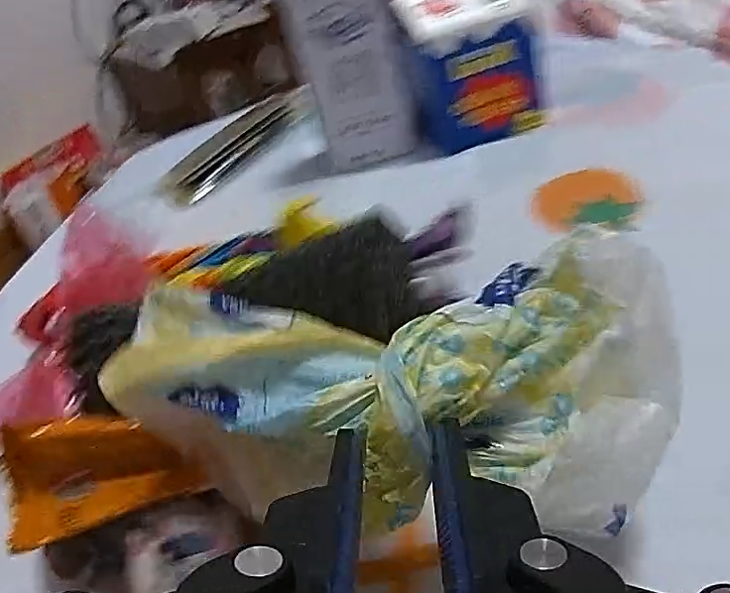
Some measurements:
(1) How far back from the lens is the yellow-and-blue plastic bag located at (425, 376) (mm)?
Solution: 120
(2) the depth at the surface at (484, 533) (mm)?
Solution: 84
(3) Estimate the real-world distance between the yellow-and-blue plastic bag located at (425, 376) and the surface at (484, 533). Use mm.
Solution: 41
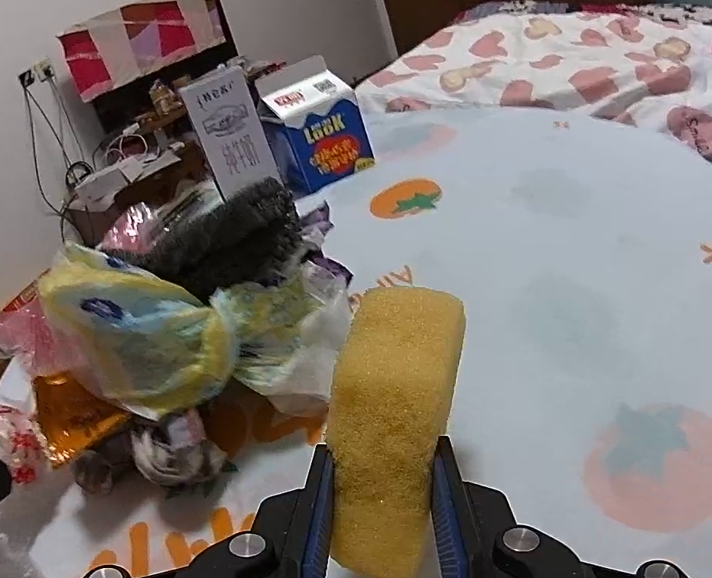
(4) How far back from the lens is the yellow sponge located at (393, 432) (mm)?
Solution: 108
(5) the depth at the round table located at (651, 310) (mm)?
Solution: 184
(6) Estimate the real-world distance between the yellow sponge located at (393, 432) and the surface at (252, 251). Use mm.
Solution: 109
